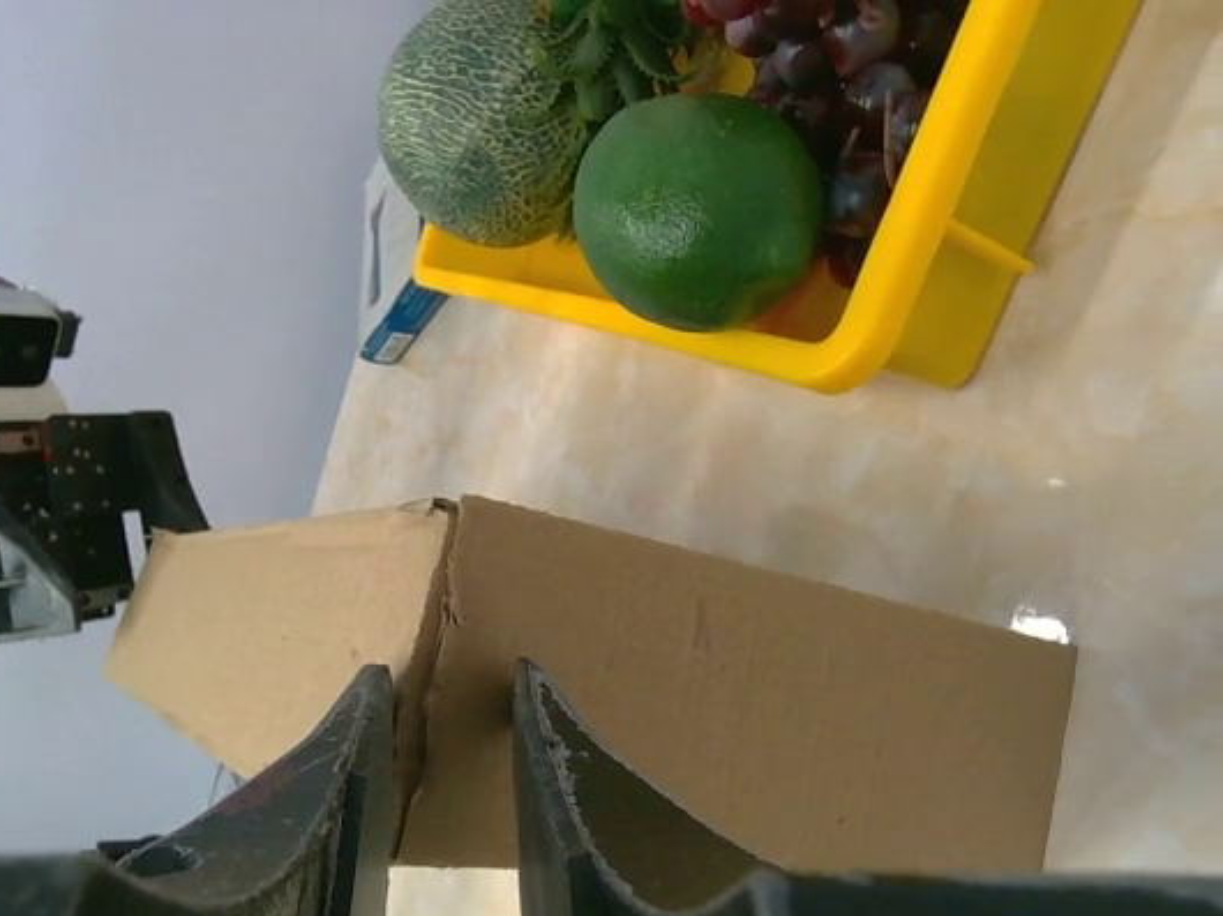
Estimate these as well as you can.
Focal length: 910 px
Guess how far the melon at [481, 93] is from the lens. 41.0 cm
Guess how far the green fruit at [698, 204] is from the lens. 23.9 cm
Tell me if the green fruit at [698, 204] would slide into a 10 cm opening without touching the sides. yes
